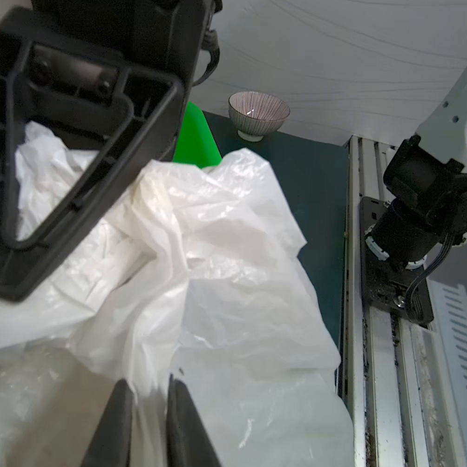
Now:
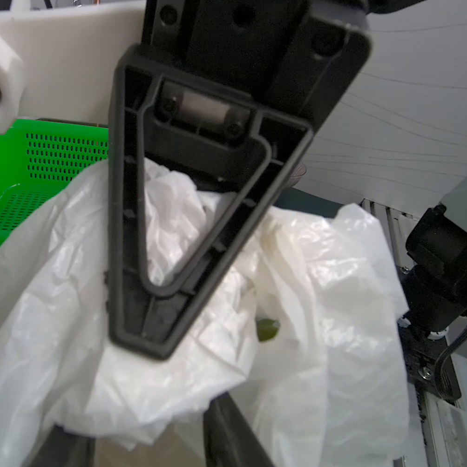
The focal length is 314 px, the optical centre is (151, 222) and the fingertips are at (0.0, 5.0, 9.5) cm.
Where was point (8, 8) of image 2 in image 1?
out of view
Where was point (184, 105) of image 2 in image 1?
[62, 67]
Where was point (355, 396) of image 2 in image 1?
[247, 319]
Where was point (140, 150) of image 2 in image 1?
[9, 117]
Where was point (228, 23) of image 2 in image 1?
out of view
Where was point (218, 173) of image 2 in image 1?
[103, 132]
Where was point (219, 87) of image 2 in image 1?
[88, 46]
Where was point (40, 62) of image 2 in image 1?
out of view
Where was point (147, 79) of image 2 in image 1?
[18, 44]
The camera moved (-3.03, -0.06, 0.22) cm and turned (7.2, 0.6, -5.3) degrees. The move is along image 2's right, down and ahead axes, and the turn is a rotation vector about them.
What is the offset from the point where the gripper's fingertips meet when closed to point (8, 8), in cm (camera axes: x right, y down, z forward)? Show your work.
Match in image 1: out of view, so can't triangulate
Estimated depth ≈ 10.7 cm
Right of the camera ≈ -4.9 cm
Down from the camera ≈ -6.8 cm
Offset = (right, down, depth) - fingertips = (-4.9, -6.8, 10.7) - (0.0, 5.0, 9.5) = (-4.9, -11.8, 1.2) cm
Would closing now pinch that exact spot? no
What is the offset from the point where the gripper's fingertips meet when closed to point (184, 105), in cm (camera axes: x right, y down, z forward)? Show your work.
Match in image 1: (62, 67)
Lens distortion: small
Corrected for the turn = (62, 67) rotated by (-7.2, -0.6, 5.3) degrees = (75, 106)
Disparity in x = 75 - 184 = -109 px
Pixels from centre = 75 - 151 = -76 px
Depth = (focal length * move right - pixels from centre * move ahead) / disparity = (314 * (-3.03) - (-76) * 0.22) / (-109) = (-951.42 - (-16.72)) / (-109) = -934.7 / (-109) = 8.6 cm
Right of the camera ≈ 0.9 cm
Down from the camera ≈ -3.0 cm
Offset = (right, down, depth) - fingertips = (0.9, -3.0, 8.6) - (0.0, 5.0, 9.5) = (0.9, -8.0, -0.9) cm
Would closing now pinch that exact spot? no
